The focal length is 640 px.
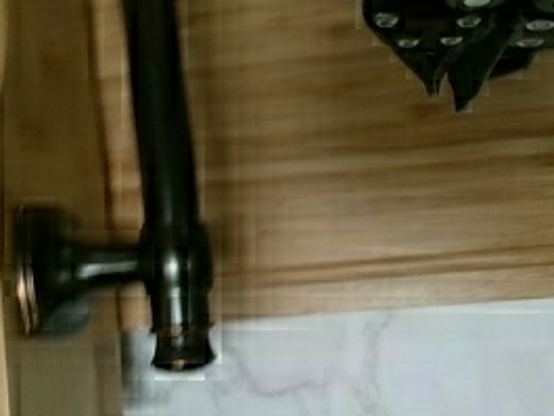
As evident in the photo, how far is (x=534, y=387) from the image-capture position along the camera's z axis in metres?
0.31

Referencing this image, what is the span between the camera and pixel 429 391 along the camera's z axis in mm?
320

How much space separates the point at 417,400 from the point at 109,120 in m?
0.21

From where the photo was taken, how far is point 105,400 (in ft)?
0.98

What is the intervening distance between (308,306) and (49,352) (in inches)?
4.74

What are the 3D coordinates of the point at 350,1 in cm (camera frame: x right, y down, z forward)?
(3.7, -10.4, 32.3)

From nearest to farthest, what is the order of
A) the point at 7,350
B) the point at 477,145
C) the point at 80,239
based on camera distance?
the point at 7,350, the point at 80,239, the point at 477,145

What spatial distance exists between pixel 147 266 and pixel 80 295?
29mm

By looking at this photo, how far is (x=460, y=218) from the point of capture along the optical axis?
0.31m

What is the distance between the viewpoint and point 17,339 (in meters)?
0.24

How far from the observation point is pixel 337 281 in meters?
0.32

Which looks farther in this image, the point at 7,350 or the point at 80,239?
the point at 80,239

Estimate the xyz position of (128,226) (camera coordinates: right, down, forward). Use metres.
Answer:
(-0.074, 0.009, 0.330)

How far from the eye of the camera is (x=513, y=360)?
1.028 ft

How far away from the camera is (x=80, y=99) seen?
31.5 centimetres

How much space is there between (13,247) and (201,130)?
4.75 inches

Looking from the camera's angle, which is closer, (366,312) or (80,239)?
(80,239)

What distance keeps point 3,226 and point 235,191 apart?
0.12 meters

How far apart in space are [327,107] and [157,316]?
136 mm

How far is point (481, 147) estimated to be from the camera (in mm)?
308

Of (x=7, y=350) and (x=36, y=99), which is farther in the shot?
(x=36, y=99)

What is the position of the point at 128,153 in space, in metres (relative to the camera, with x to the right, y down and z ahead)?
(-0.075, -0.028, 0.333)

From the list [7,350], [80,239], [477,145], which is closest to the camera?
[7,350]
